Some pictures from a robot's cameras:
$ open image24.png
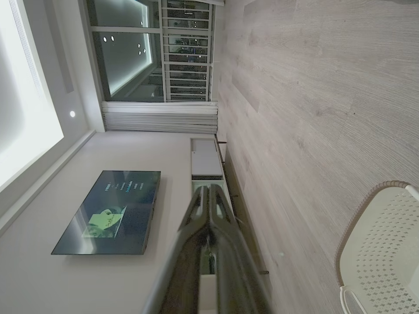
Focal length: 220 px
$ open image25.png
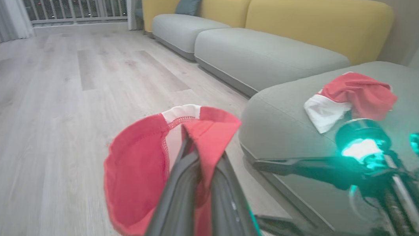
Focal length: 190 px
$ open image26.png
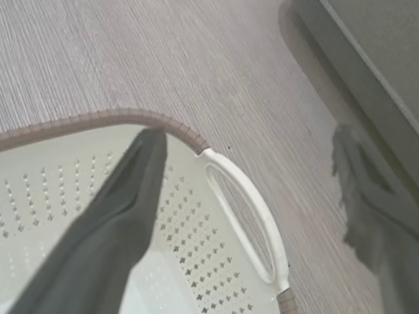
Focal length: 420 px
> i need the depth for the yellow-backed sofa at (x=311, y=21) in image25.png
About 1.47 meters
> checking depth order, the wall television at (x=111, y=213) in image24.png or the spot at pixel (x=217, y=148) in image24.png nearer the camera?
The wall television at (x=111, y=213) in image24.png
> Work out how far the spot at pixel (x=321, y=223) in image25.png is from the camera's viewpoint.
About 0.58 meters
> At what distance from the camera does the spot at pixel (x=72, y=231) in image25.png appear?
About 0.62 meters
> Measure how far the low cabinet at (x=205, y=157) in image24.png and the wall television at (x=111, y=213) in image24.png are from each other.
About 1.13 meters
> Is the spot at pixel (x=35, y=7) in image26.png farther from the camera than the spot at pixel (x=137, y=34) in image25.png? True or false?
False
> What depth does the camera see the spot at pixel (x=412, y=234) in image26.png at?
About 0.07 meters
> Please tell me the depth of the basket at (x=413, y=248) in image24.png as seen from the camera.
About 0.47 meters
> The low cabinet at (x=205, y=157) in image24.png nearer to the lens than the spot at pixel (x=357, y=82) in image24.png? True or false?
False
